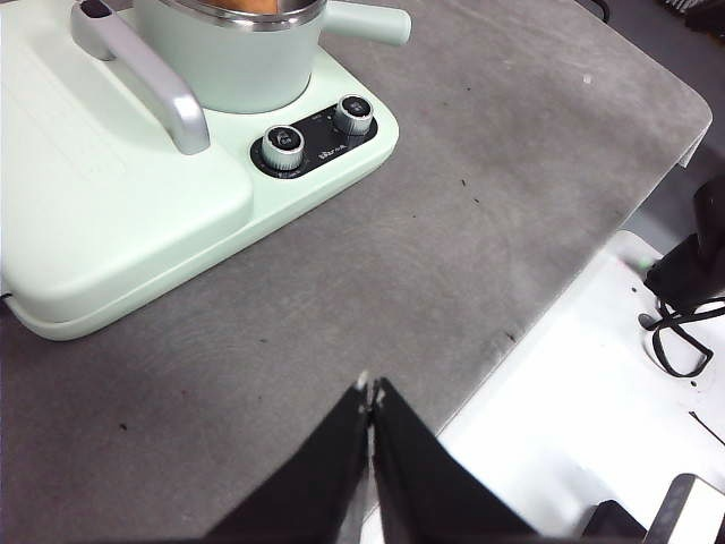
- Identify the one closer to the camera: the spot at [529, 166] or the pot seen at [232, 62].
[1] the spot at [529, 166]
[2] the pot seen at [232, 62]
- 2
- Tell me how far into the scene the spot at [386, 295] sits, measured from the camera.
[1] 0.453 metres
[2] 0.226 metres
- 1
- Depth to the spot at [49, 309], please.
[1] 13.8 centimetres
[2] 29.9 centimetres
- 2
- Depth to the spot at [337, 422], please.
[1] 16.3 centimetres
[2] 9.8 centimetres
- 2
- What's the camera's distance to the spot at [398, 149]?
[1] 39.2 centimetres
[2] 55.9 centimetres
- 2
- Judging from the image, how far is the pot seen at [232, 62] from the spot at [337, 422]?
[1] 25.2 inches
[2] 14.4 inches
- 2
